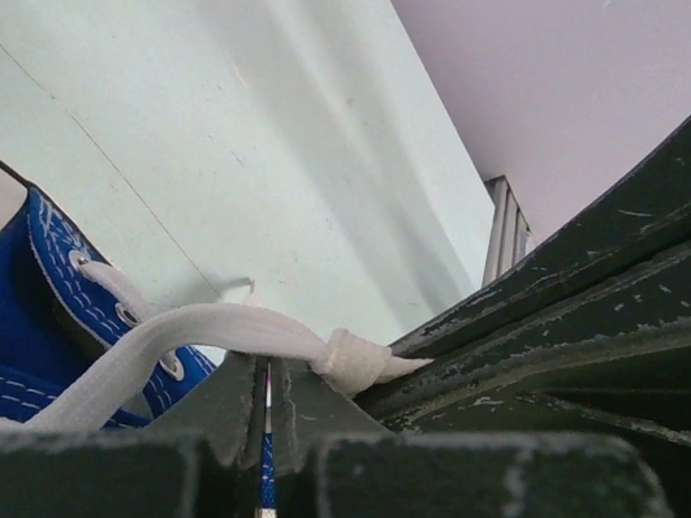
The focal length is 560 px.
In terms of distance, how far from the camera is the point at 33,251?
12.1 centimetres

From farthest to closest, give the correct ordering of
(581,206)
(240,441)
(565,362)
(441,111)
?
(581,206) > (441,111) > (565,362) > (240,441)

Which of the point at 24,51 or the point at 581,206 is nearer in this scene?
the point at 24,51

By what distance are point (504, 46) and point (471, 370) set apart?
599 mm

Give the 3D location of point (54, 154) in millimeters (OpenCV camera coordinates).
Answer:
(-99, -36, 179)

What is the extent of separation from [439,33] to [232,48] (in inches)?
15.71

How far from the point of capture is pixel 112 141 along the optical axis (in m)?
0.203

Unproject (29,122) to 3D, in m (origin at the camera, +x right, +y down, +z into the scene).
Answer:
(-0.105, -0.045, 0.174)

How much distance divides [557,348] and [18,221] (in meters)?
0.114

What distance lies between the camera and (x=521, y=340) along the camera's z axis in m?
0.097

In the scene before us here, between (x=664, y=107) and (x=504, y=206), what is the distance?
0.183 m

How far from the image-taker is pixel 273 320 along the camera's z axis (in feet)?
0.392

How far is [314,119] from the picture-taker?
34.7 centimetres

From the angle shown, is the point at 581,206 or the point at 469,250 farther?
the point at 581,206

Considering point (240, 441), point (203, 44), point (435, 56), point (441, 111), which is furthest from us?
point (435, 56)

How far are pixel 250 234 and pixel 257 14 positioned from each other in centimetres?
15.1

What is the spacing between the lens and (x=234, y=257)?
24.3cm

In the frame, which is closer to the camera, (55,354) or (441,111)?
(55,354)

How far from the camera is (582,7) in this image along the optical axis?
1.928ft

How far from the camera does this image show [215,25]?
0.941 feet

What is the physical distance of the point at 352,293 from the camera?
1.049 ft

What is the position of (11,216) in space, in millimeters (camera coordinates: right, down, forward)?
(-76, -10, 120)

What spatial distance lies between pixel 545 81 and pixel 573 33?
0.174 ft
